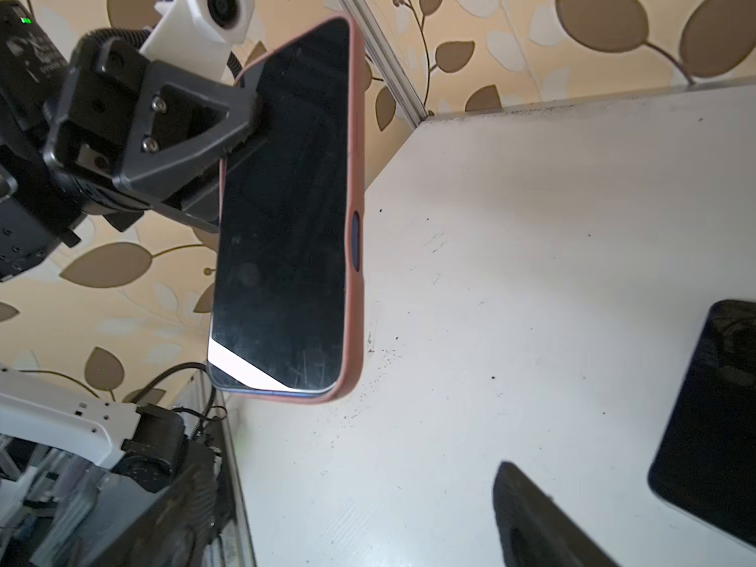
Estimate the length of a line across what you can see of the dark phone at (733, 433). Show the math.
Physical span ≈ 14.6 cm
Edge pixels: (733, 300), (733, 535)
Span in pixels = 535 − 300 = 235 px
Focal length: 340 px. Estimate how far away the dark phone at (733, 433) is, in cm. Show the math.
Depth = focal length × physical span / span in pixels = 340 × 14.6 / 235 = 21.1 cm
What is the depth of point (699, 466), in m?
0.21
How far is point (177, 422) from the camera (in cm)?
48.7
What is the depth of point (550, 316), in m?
0.33
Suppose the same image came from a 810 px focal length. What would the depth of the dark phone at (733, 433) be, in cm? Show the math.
Depth = focal length × physical span / span in pixels = 810 × 14.6 / 235 = 50.3 cm
